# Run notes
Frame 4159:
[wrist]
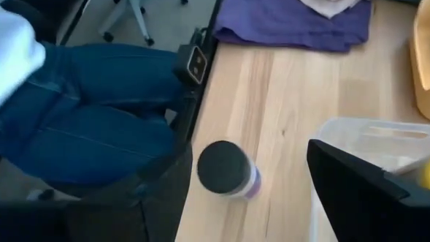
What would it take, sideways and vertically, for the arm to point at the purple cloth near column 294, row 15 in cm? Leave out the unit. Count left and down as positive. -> (-9.3, -6.5)
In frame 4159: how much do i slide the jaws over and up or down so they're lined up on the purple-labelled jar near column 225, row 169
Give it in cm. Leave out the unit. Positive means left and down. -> (1.3, 5.9)
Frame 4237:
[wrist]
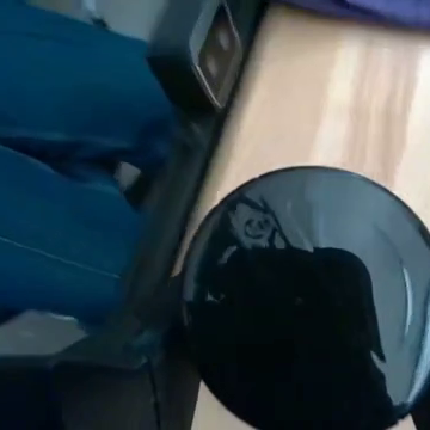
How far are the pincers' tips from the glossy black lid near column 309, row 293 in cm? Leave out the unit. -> 4.4
